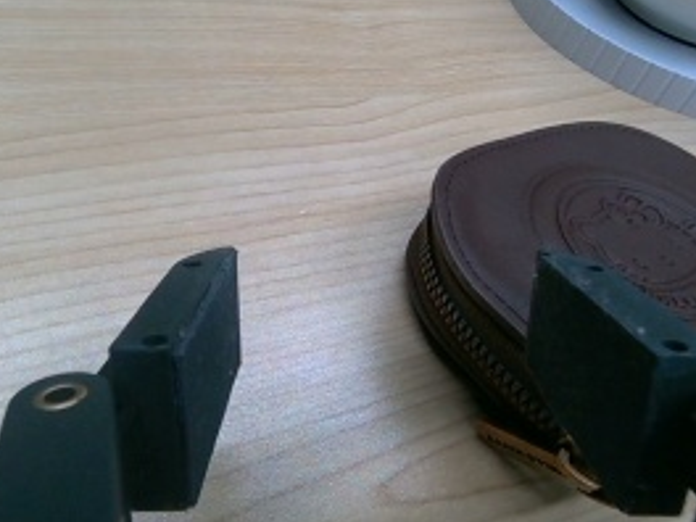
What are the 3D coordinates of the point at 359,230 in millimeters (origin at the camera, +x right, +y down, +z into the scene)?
(3, -9, 167)

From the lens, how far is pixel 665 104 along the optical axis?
24.6cm

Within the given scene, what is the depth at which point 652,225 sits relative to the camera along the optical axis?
0.150 m

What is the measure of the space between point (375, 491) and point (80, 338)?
7.4 centimetres

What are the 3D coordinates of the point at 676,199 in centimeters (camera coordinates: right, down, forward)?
(9.0, -1.7, 15.9)

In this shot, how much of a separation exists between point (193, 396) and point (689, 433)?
6.1cm

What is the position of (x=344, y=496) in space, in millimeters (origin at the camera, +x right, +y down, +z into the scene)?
(-1, 49, 119)

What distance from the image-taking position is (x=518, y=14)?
27.8 cm

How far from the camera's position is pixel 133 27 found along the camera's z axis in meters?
0.207

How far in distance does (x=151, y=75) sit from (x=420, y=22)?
12.4 centimetres

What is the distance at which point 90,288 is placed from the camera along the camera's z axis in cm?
13.6

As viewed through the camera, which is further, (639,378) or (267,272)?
(267,272)

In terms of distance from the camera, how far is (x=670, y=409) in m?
0.069

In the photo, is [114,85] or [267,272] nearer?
[267,272]

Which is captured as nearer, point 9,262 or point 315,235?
point 9,262

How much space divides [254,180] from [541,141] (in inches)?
3.29

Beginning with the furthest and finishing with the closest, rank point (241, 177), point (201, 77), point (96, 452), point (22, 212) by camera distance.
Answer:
point (201, 77)
point (241, 177)
point (22, 212)
point (96, 452)

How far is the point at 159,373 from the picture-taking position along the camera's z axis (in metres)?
0.068

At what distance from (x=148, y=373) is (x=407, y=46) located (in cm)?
20.5

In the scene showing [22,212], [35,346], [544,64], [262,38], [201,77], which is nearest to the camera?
[35,346]

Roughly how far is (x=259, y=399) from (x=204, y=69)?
0.414 ft

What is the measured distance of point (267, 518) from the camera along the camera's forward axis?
11.3 cm

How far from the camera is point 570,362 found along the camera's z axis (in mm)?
86
